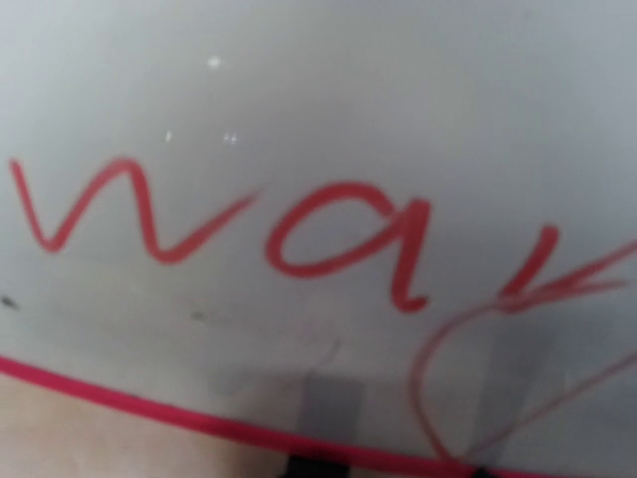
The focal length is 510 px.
The distance from the camera to the point at (95,459) is 4.7 in.
The distance from the camera to the point at (13,463) is 4.8 in.
The distance from the camera to the point at (59,427) is 4.9 in.
A string stretched from the point at (95,459) to the point at (59,427) would measure 0.5 in.
